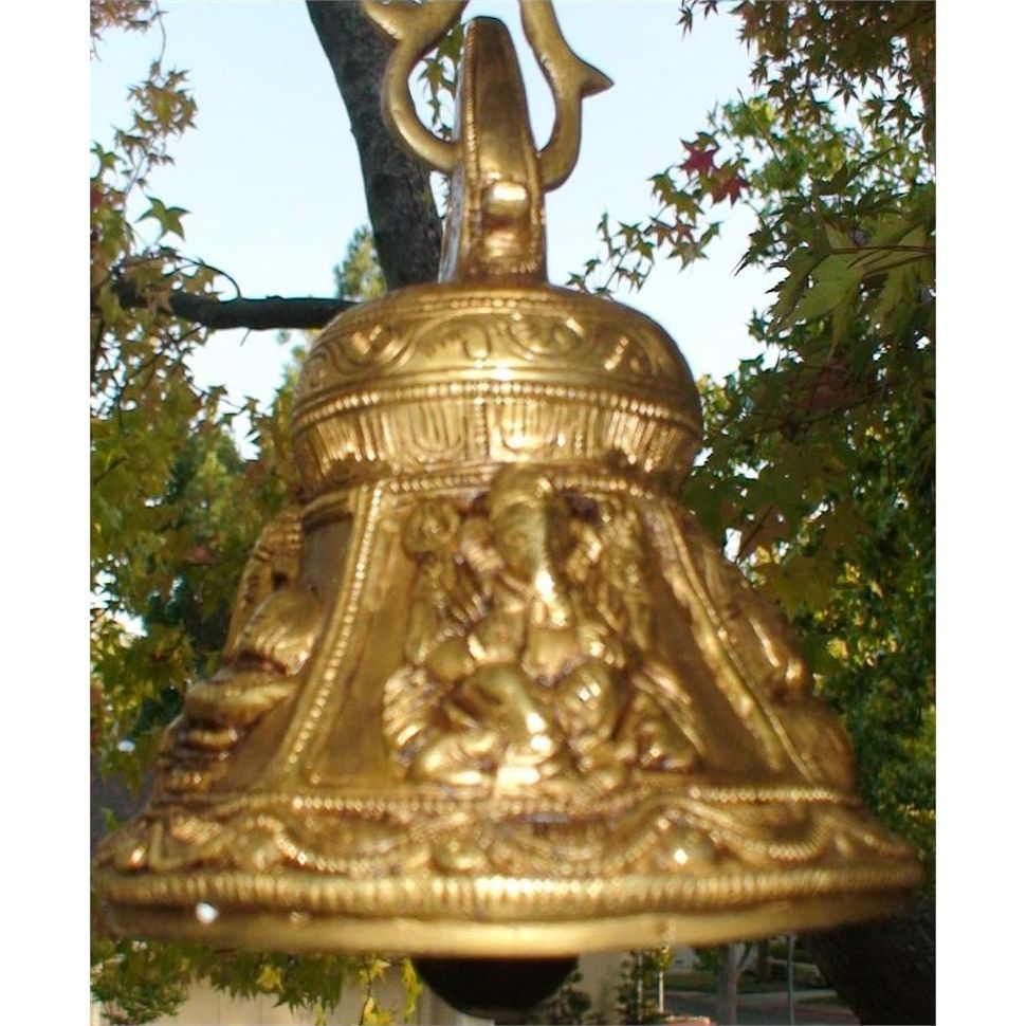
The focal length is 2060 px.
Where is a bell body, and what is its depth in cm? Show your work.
Location: (496, 675)
Endpoints: (452, 288), (534, 954)
Apparent size = √((534 − 452)² + (954 − 288)²) = 671 px
Physical size ≈ 13.4 cm
Distance from the camera = focal length × physical size / apparent size = 2060 × 13.4 / 671 = 41.1 cm
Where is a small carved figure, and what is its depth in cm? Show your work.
Location: (249, 658)
Endpoints: (189, 787), (297, 508)
Apparent size = √((297 − 189)² + (787 − 508)²) = 299 px
Physical size ≈ 6.2 cm
Distance from the camera = focal length × physical size / apparent size = 2060 × 6.2 / 299 = 42.7 cm
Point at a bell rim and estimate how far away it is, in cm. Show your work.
Location: (508, 937)
Endpoints: (114, 924), (908, 905)
Apparent size = √((908 − 114)² + (924 − 905)²) = 794 px
Physical size ≈ 14.5 cm
Distance from the camera = focal length × physical size / apparent size = 2060 × 14.5 / 794 = 37.6 cm
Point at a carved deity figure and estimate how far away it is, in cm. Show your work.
Location: (527, 645)
Endpoints: (486, 496), (562, 775)
Apparent size = √((562 − 486)² + (775 − 496)²) = 289 px
Physical size ≈ 5.7 cm
Distance from the camera = focal length × physical size / apparent size = 2060 × 5.7 / 289 = 40.6 cm
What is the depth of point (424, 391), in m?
0.436
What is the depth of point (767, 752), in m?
0.415
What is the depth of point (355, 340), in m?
0.452
